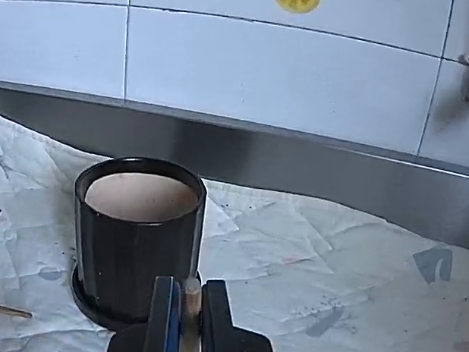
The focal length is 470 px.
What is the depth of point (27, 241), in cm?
45.7
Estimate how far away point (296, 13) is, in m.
0.437
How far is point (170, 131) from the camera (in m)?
0.502
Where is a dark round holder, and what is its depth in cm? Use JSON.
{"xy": [121, 254], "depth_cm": 33.5}
